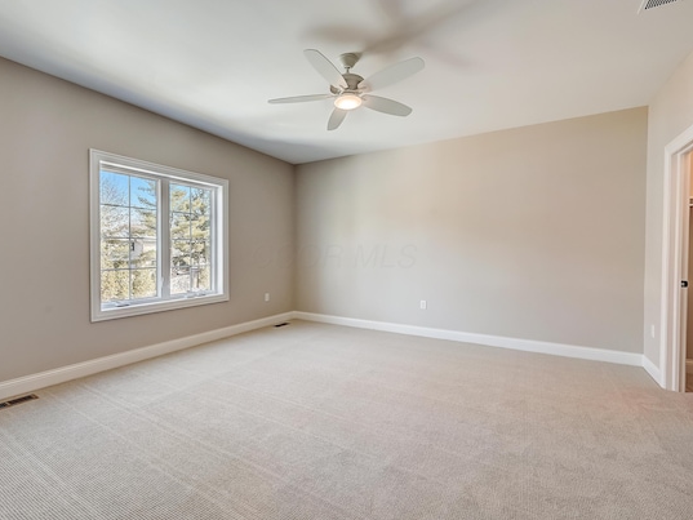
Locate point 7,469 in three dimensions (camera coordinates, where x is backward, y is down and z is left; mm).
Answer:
(-1839, 1145, 1864)

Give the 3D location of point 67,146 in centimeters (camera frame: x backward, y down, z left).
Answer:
(-301, -103, 252)

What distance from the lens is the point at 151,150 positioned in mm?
3693

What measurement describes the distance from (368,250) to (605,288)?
288cm

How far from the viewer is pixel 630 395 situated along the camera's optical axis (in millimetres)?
2945

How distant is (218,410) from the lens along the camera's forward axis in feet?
8.40

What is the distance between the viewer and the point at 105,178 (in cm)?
339

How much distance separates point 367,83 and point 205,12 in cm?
115

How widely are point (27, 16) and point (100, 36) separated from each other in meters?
0.38

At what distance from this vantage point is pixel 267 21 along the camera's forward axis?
2174mm

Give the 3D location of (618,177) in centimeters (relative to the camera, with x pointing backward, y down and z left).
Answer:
(-373, -87, -286)

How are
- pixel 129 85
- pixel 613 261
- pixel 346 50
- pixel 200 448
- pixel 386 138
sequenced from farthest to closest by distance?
1. pixel 386 138
2. pixel 613 261
3. pixel 129 85
4. pixel 346 50
5. pixel 200 448

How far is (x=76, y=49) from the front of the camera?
2.47 m

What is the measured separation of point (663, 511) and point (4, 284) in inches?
174

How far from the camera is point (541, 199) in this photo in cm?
408

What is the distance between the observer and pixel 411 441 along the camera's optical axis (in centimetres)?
221

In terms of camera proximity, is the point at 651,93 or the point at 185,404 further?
the point at 651,93

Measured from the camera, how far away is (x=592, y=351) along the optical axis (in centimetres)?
387

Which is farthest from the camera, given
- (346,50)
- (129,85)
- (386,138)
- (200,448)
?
(386,138)

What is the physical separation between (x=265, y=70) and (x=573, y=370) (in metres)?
4.00

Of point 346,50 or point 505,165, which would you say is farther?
point 505,165

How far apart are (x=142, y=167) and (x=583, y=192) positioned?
4.80 m

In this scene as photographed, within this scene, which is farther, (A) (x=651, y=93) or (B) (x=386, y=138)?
(B) (x=386, y=138)
